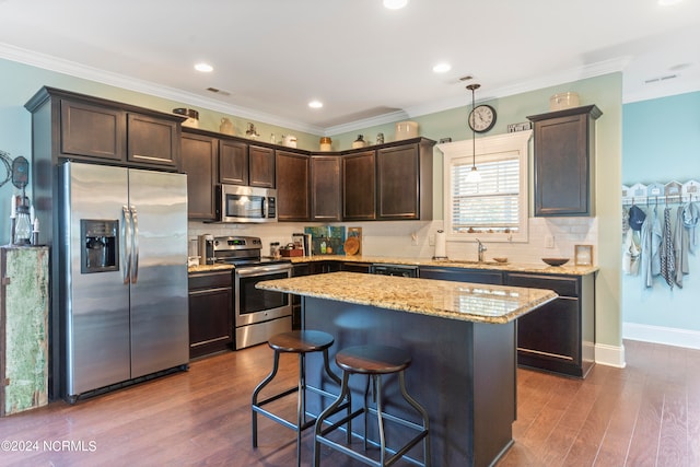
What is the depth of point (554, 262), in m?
3.928
